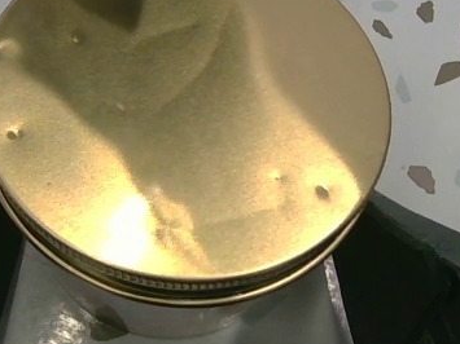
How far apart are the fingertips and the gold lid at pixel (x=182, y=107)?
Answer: Roughly 2.3 in.
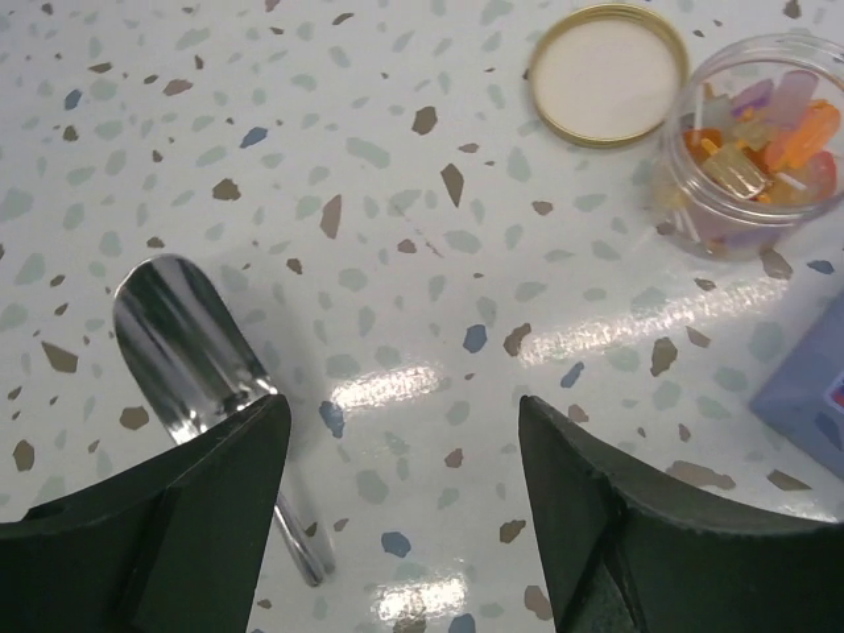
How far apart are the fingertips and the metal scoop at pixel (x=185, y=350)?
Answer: Roughly 5.9 in.
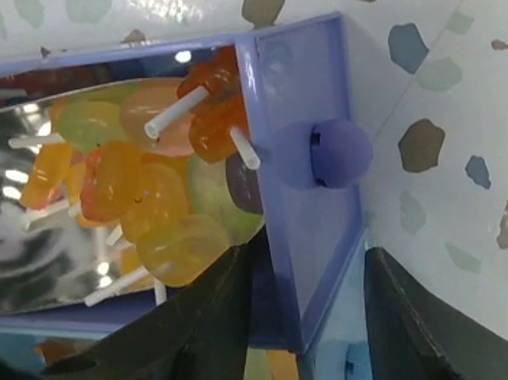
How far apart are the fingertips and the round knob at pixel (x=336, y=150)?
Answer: Roughly 1.2 in.
